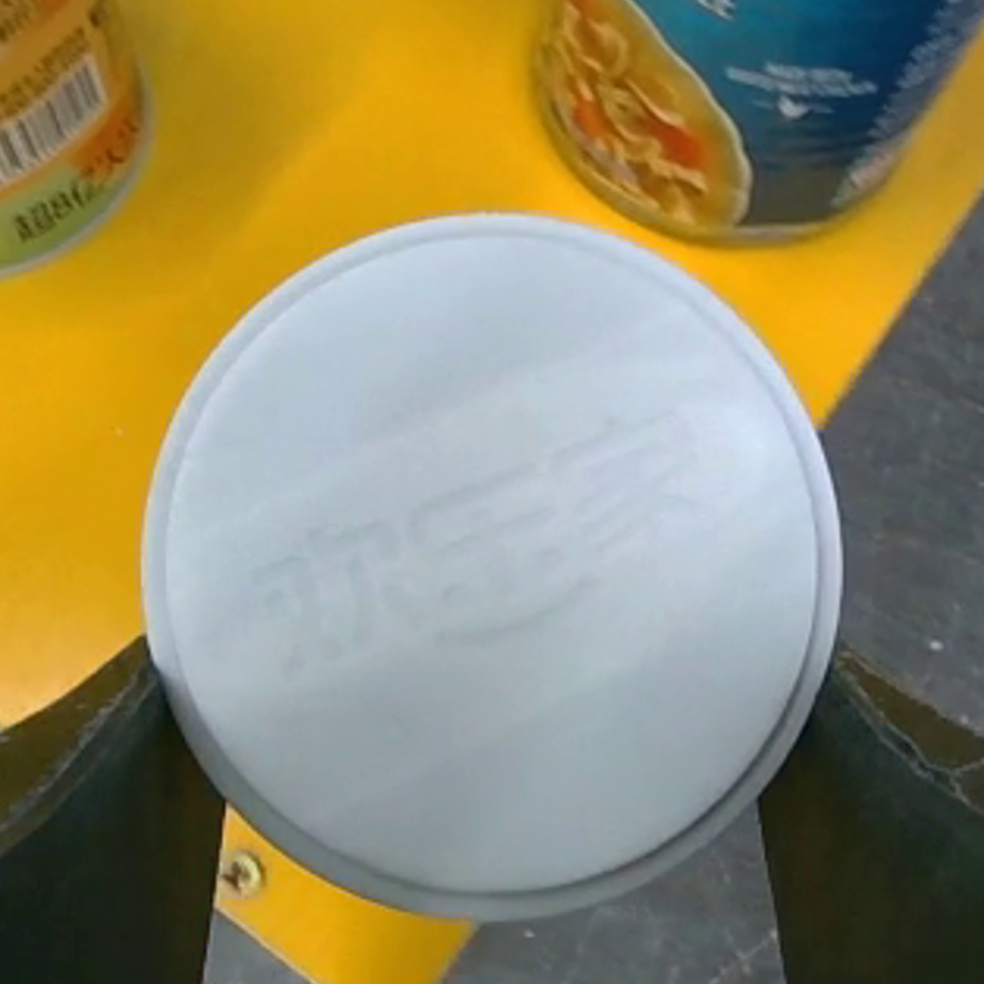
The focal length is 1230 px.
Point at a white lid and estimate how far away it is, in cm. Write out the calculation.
Location: (487, 556)
Endpoints: (335, 252), (648, 877)
Size in the image = sqrt((648 - 335)^2 + (877 - 252)^2) = 699 px
Physical size: about 6.4 cm
Distance from the camera = focal length * physical size / size in the image = 1230 * 6.4 / 699 = 11.3 cm
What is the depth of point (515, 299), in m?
0.115
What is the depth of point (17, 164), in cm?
21.5
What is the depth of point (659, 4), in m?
0.203
